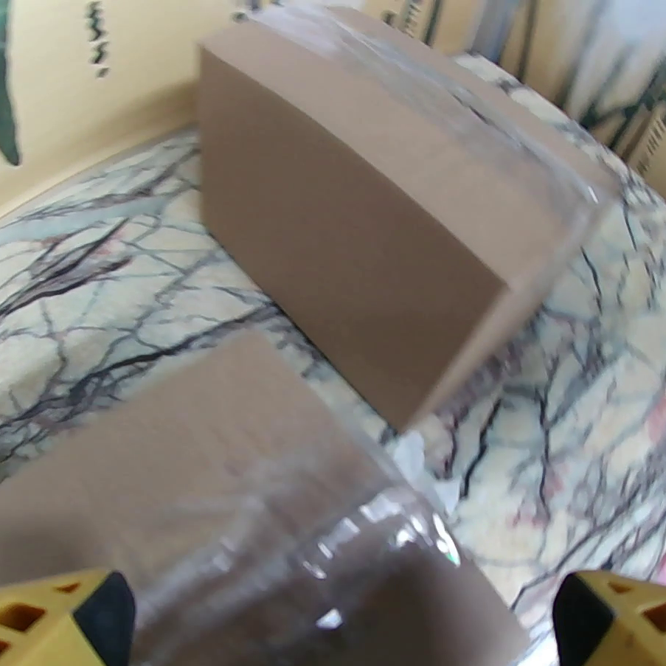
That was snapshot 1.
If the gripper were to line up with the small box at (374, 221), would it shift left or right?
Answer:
right
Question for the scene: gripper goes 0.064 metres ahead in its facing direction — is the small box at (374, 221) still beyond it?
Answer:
yes
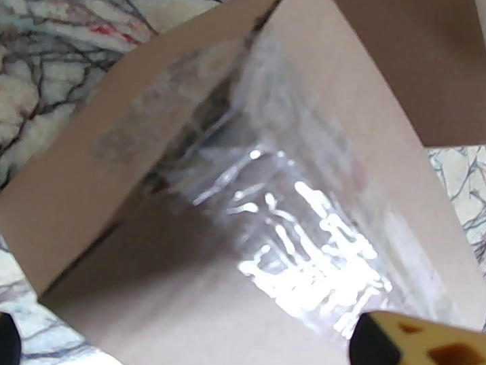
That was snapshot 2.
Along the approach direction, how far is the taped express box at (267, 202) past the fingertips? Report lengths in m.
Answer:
approx. 0.029 metres
